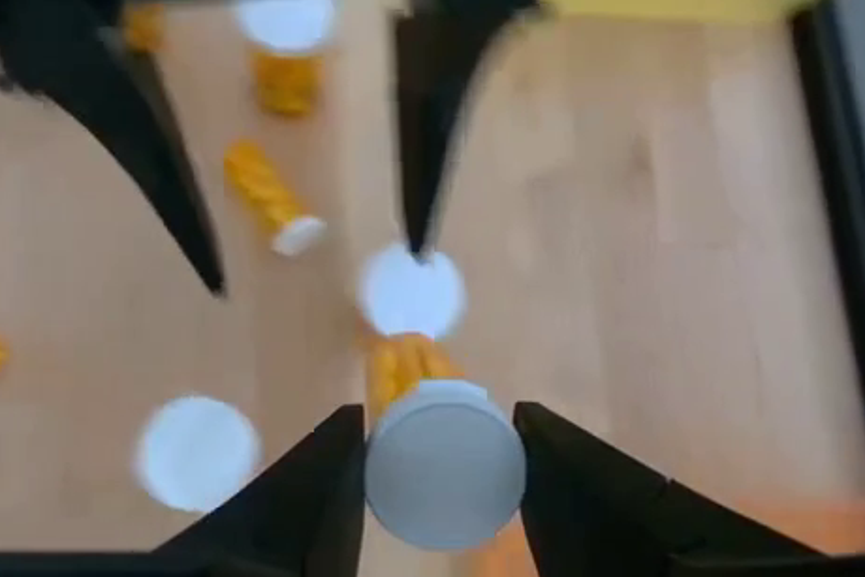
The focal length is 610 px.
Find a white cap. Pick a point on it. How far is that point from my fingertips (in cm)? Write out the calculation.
Where the fingertips would meet: at (435, 426), depth ≈ 10.9 cm
White cap: at (446, 450), depth ≈ 9.4 cm
Forward = object depth − fingertip depth = 9.4 − 10.9 = -1.5 cm
Right of the fingertips ≈ 0.0 cm
Down from the fingertips ≈ 0.1 cm
Total distance = √(forward² + right² + down²) = √((-1.5)² + 0.0² + 0.1²) = 1.5 cm
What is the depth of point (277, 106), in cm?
33.5
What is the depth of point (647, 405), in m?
0.334
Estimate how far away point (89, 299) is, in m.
0.308
